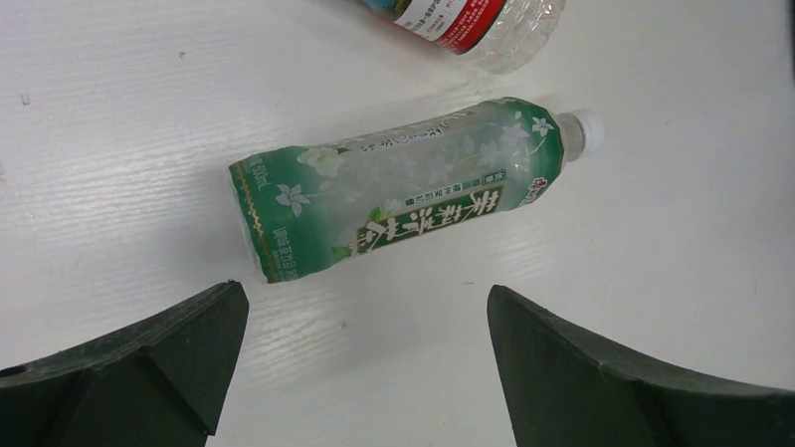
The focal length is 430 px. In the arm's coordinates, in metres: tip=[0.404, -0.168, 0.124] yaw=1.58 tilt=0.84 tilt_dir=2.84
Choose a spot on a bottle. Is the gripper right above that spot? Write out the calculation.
Bottle: pixel (347, 196)
Going straight down, the gripper lands at: (329, 265)
Gap right in the image: about 0.006 m
Gap up in the image: about 0.033 m
Image right, in the arm's axes = (cos(yaw), sin(yaw)) = (cos(1.58), sin(1.58)) = (-0.009, 1.000)
Image up, in the arm's axes = (-sin(yaw), cos(yaw)) = (-1.000, -0.009)
Move = gap right * image right + gap up * image up = 0.006 * (-0.009, 1.000) + 0.033 * (-1.000, -0.009) = (-0.033, 0.006) m
Goal = tip + move = (0.404, -0.168) + (-0.033, 0.006) = (0.371, -0.162) m
Distance to move = sqrt((-0.033)^2 + 0.006^2) = 0.034 m
Lined up (within 0.02 m)? 0.034 >= 0.02, so no
